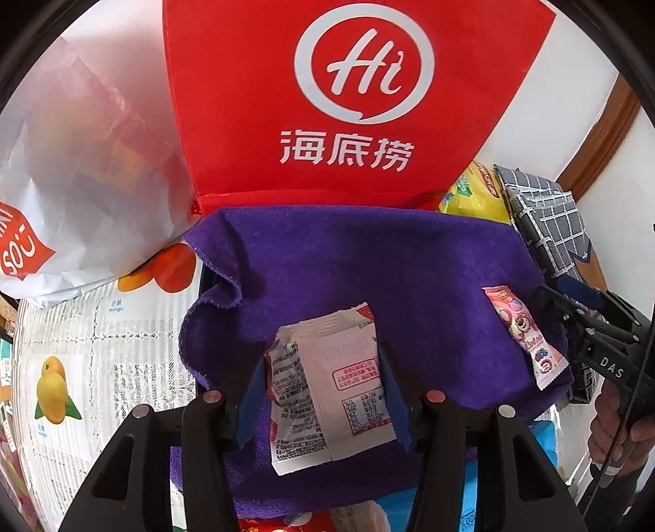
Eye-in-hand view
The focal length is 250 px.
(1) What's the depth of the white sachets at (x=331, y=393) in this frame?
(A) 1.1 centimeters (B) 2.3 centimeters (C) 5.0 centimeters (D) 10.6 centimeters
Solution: D
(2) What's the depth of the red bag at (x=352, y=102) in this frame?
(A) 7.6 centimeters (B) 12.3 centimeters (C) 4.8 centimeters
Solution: B
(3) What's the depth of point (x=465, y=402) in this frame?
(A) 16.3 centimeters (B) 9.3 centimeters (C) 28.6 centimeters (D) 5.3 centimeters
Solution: A
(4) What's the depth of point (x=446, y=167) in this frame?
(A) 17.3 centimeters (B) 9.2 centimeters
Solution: A
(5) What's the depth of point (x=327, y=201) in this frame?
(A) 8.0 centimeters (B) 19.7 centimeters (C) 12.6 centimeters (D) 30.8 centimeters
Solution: B
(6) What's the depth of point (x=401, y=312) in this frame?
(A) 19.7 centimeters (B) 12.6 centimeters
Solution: A
